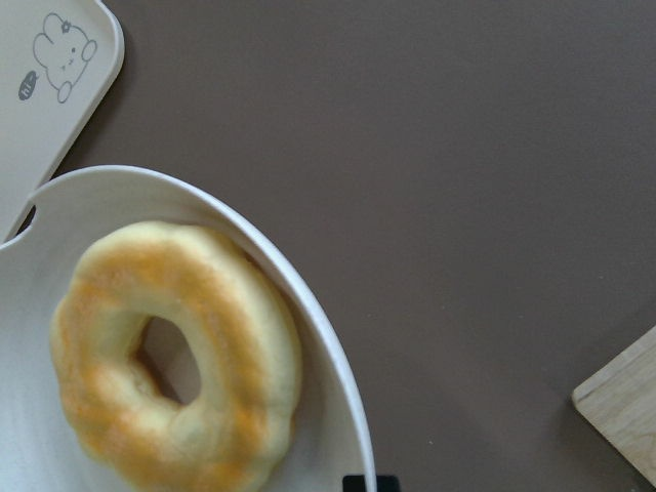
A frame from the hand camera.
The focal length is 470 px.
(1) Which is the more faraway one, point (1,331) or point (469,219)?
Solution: point (469,219)
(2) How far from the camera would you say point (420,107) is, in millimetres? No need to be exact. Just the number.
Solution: 281
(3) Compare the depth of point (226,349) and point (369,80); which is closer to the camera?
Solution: point (226,349)
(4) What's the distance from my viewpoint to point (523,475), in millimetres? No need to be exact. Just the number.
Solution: 270
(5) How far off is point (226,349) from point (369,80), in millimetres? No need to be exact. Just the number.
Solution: 192
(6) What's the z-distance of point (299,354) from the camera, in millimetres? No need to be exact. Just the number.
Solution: 182
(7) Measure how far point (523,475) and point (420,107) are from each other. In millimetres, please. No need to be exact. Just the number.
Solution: 221
